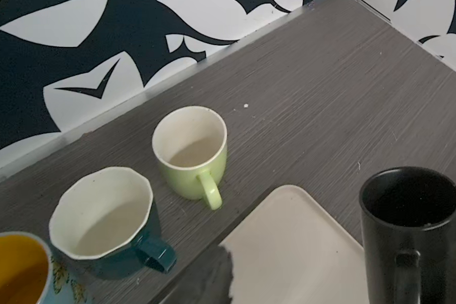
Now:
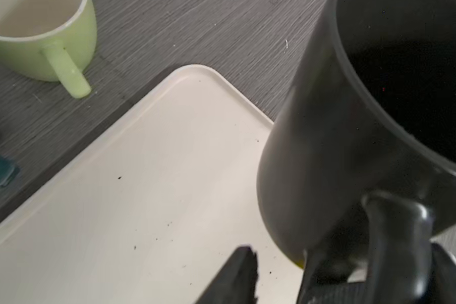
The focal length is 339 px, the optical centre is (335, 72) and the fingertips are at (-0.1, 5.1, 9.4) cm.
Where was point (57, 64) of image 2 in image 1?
[206, 185]
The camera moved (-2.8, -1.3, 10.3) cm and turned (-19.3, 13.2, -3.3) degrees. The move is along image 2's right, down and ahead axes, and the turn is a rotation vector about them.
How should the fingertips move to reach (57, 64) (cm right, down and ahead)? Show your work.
Same point in image 1: (206, 185)
Lens distortion: small
Corrected for the turn = (206, 185) rotated by (19.3, -13.2, 3.3) degrees = (112, 62)
Shift in x = 112 - 57 = 55 px
Pixels from centre = 112 - 335 = -223 px
Depth = (focal length × move right - pixels from centre × move ahead) / shift = (339 × (-2.8) - (-223) × 10.3) / 55 = (-949.2 - (-2296.9)) / 55 = 1347.7 / 55 = 24.5 cm
Right of the camera = (x - centre x) × depth / focal length = (57 - 335) × 24.5 / 339 = -20.1 cm
Down from the camera = (y - centre y) × depth / focal length = (64 - 72) × 24.5 / 339 = -0.6 cm
Offset = (right, down, depth) - fingertips = (-20.1, -0.6, 24.5) - (-0.1, 5.1, 9.4) = (-20.0, -5.7, 15.1) cm
Would the fingertips close on that exact spot? no
